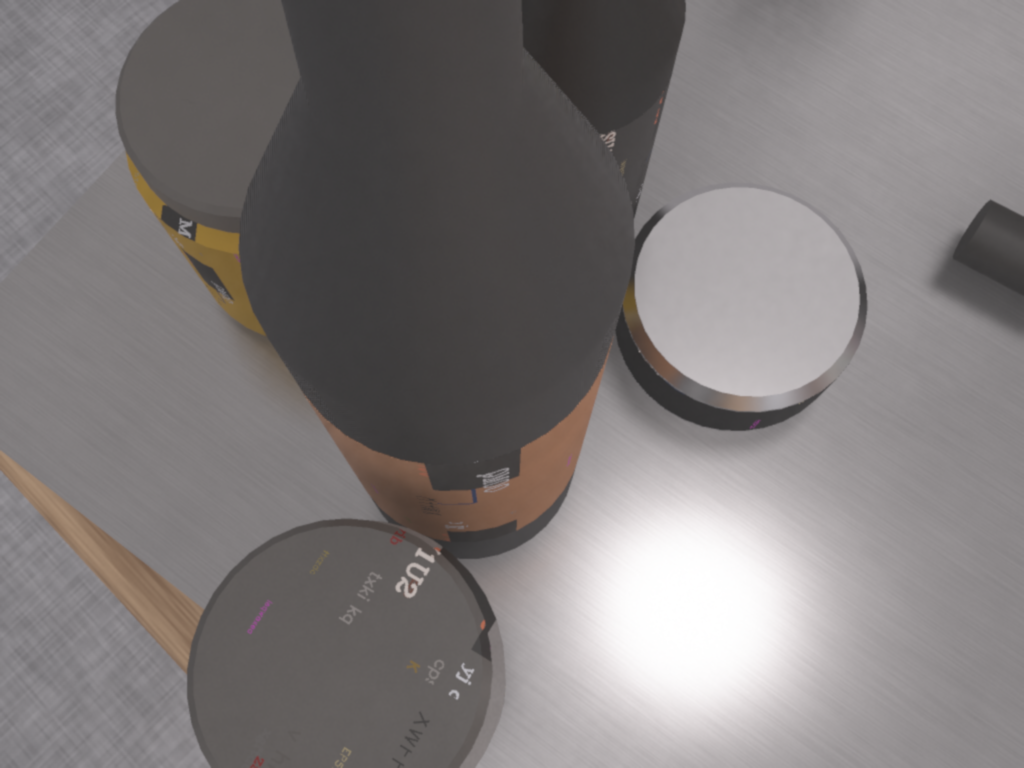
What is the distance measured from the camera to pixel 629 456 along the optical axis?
1.252 feet

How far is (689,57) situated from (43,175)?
36.13 inches

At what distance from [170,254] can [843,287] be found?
24.7 cm

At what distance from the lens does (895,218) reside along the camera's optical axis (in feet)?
1.343

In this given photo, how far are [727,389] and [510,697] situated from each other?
12.6 cm

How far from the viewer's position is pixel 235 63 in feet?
1.012

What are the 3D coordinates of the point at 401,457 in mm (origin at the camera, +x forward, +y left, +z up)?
(225, 23, -16)

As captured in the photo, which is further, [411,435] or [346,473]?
[346,473]

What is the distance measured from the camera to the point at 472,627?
0.228 metres

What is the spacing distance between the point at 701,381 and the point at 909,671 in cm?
12.2

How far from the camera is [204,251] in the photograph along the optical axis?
31.9 cm

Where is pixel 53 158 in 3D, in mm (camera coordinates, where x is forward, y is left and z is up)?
(1145, 495, 243)

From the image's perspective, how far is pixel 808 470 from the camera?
14.97 inches

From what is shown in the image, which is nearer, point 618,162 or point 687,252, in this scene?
point 618,162

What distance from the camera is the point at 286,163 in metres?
0.166

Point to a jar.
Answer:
(346,655)

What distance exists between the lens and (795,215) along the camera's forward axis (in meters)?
0.371
